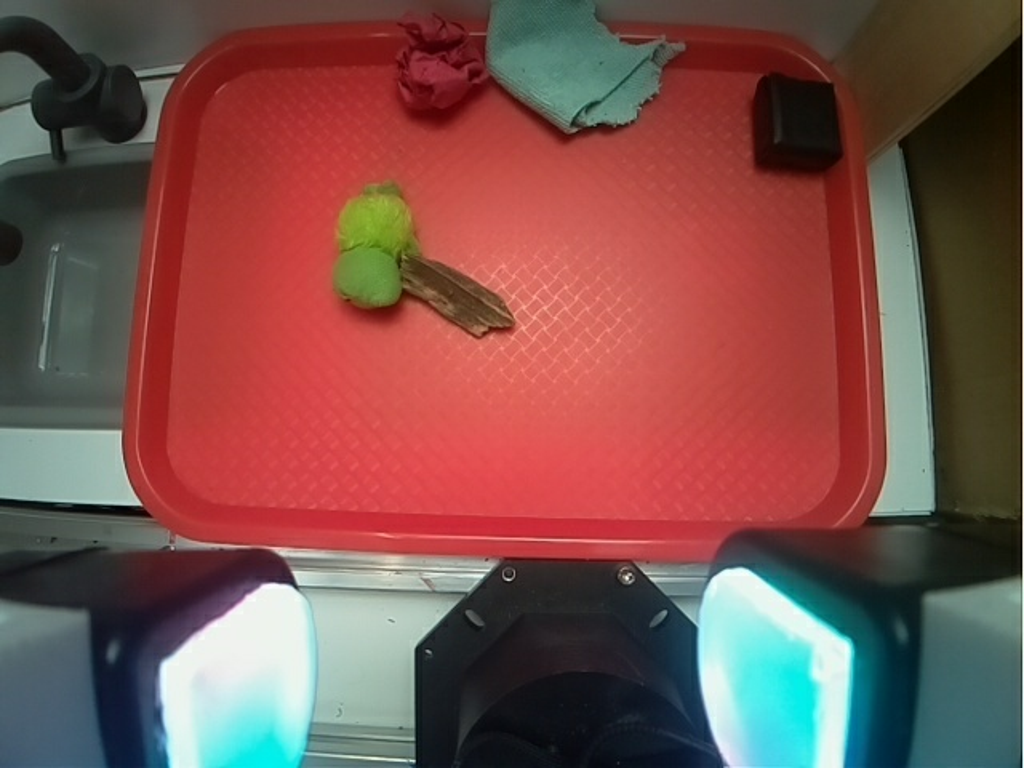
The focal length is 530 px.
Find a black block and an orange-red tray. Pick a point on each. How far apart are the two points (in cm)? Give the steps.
Black block: pixel (794, 120), depth ≈ 27.9 cm
Orange-red tray: pixel (642, 432), depth ≈ 28.4 cm
Difference across the image ≈ 19.3 cm
Depth difference = 28.4 - 27.9 = 0.5 cm
Straight-line distance = √(difference across the image² + depth difference²) = √(19.3² + 0.5²) = 19.3 cm
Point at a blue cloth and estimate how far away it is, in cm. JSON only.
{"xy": [576, 63], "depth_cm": 30.0}
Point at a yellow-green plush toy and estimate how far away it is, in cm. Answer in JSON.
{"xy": [370, 245], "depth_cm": 27.1}
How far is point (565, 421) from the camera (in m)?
0.29
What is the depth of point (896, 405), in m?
0.28
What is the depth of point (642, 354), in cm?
28.9
